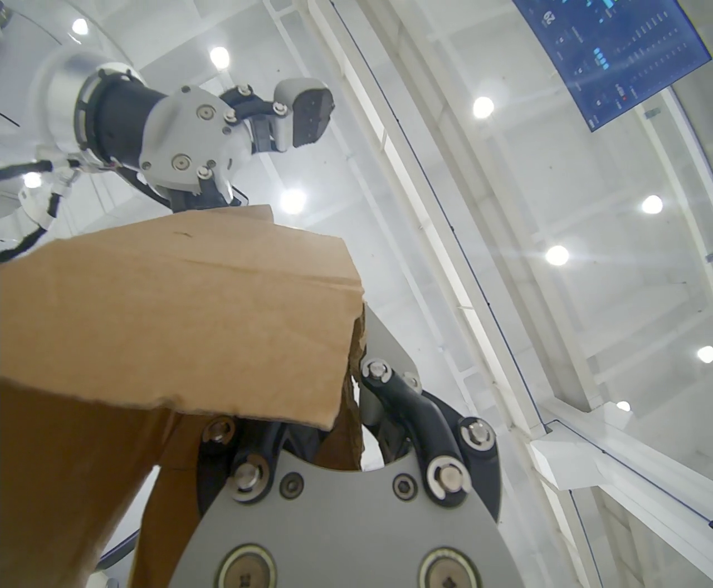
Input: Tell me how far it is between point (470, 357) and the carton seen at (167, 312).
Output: Approximately 5.30 metres.
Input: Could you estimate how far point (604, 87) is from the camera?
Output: Approximately 1.94 metres.
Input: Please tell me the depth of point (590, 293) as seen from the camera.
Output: Approximately 3.87 metres.
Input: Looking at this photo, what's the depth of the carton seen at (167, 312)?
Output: Approximately 0.06 metres.
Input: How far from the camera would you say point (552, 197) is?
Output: Approximately 3.87 metres.
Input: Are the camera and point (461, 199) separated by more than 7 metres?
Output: Nope.
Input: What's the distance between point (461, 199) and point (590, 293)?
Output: Approximately 2.46 metres.
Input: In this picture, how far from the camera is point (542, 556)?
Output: Approximately 4.49 metres.
